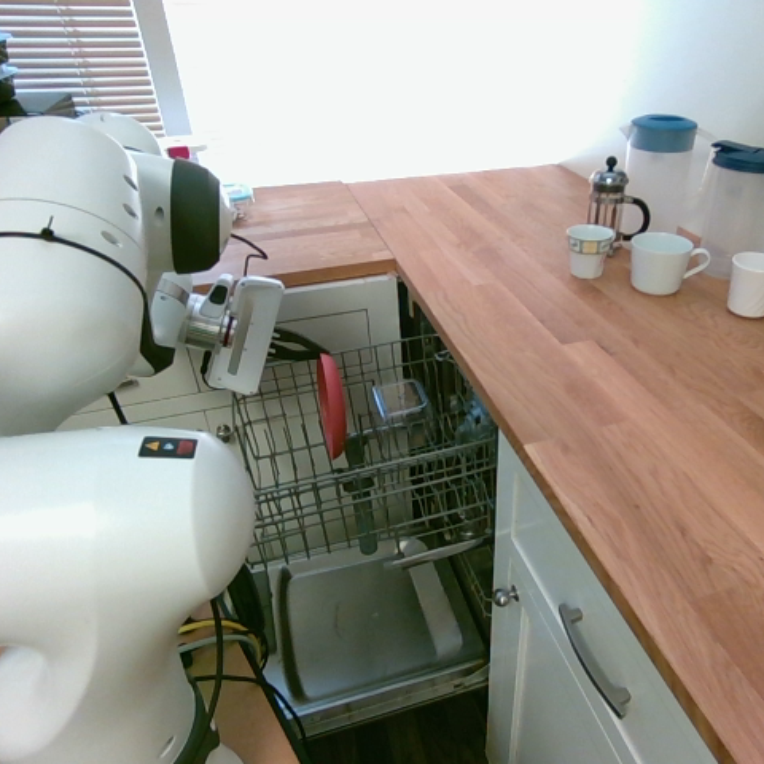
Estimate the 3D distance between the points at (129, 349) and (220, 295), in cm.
19.3
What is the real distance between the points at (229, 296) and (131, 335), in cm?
22.8
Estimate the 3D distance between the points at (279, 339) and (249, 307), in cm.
7.2
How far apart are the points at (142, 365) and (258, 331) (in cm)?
20.7
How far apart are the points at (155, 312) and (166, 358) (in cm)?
6.6
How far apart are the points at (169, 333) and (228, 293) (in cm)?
13.1
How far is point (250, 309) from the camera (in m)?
1.012
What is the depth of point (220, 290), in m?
0.977
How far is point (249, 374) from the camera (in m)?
1.043
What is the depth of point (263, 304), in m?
1.015
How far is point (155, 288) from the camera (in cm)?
86.9
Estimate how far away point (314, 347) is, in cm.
106.6
